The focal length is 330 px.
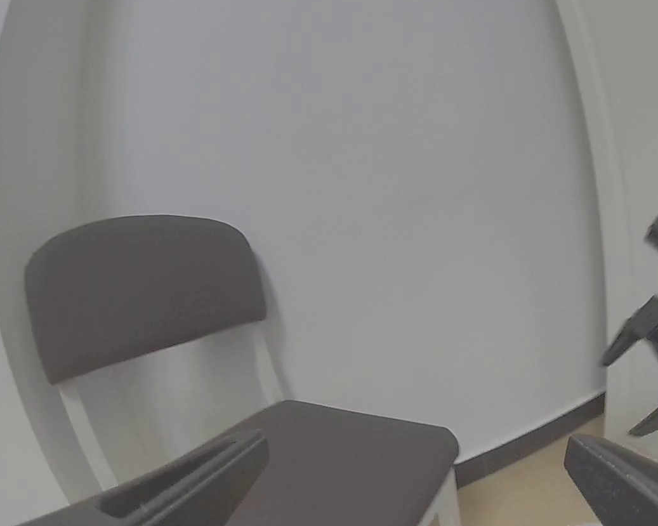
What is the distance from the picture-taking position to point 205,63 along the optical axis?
64.8cm

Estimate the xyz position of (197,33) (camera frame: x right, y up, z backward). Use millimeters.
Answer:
(-311, 494, -641)

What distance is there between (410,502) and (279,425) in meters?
0.278

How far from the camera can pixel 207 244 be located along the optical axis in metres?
0.576

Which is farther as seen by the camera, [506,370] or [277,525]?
[506,370]

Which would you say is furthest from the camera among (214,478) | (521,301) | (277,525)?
(521,301)

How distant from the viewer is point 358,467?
36.9cm

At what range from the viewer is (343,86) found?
67.7cm

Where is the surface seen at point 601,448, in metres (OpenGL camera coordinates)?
(0.060, -0.044, -0.051)

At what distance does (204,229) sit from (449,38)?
0.719 metres

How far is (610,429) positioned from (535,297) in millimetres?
403

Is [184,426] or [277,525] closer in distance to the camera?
[277,525]

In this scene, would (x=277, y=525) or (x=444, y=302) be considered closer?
(x=277, y=525)

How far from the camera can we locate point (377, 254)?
70.3cm

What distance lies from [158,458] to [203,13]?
98.1cm

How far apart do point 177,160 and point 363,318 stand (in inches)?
19.98

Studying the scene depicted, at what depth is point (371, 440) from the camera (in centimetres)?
42.2

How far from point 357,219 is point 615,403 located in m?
0.739

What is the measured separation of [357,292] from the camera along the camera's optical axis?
2.304 feet

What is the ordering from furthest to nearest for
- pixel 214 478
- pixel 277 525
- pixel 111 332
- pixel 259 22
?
pixel 259 22 > pixel 111 332 > pixel 277 525 > pixel 214 478

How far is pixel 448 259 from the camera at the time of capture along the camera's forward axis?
2.358ft

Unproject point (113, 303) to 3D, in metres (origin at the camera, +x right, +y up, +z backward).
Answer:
(-0.311, -0.054, -0.447)

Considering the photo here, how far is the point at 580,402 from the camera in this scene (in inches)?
30.62
